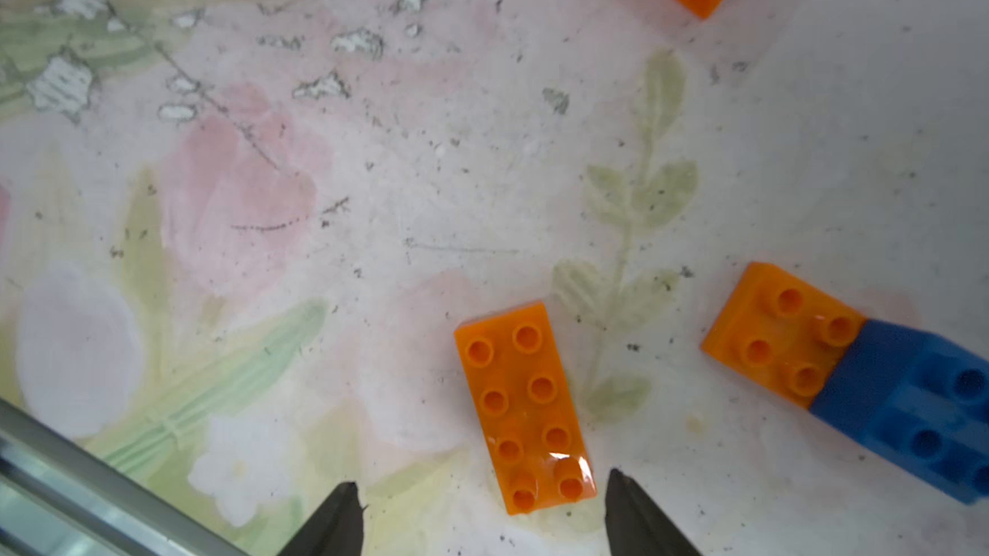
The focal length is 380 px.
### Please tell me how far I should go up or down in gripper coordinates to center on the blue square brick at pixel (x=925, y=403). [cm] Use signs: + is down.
-2.1

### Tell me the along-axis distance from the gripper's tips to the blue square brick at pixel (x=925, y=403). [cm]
1.1

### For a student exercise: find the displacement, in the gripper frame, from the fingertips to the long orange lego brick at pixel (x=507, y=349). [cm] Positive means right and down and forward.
[+0.7, -1.5, +3.9]

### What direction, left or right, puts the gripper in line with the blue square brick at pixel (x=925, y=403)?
right

